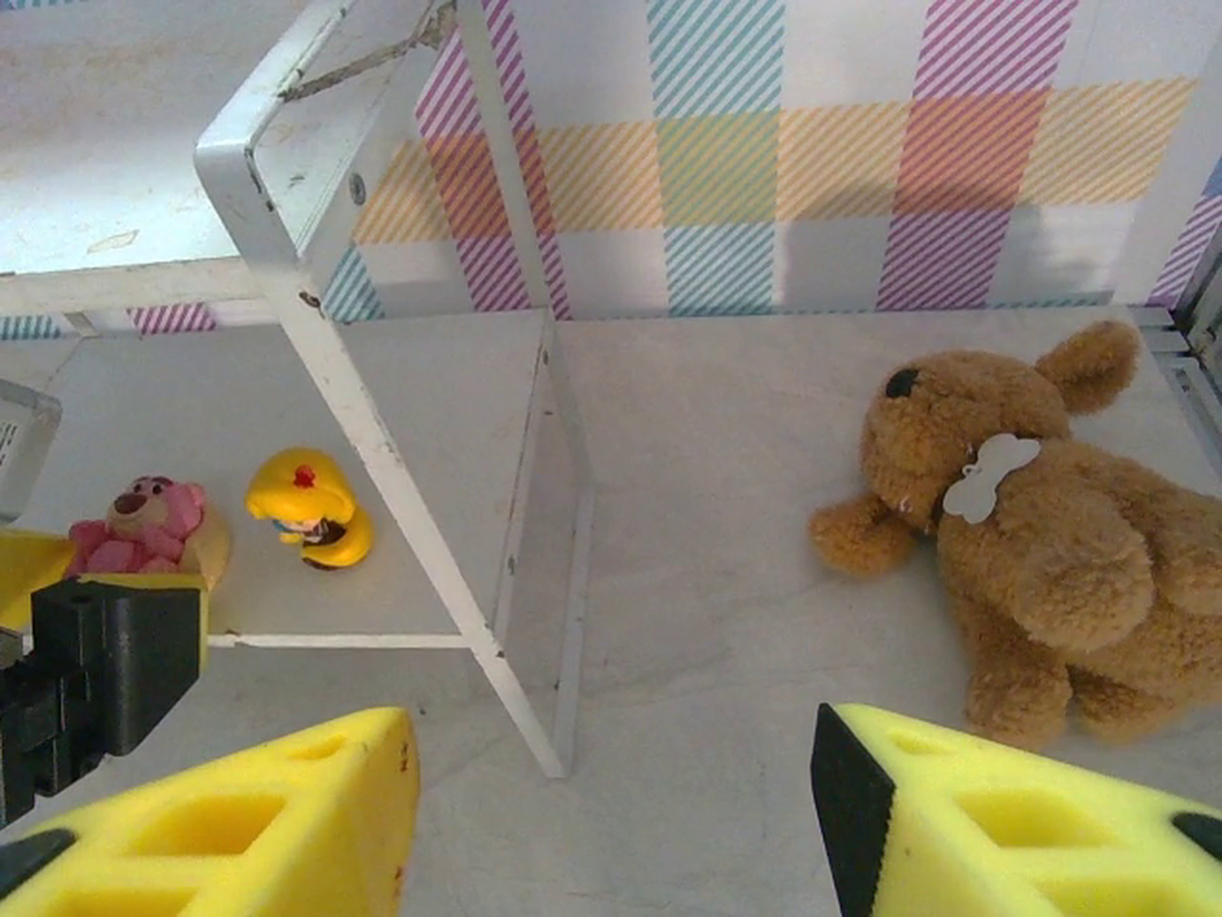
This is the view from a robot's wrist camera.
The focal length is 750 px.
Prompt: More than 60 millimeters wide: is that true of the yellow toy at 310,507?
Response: Nope

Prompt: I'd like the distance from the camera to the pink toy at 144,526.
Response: 303 millimeters

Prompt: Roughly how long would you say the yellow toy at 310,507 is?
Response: 55 millimeters

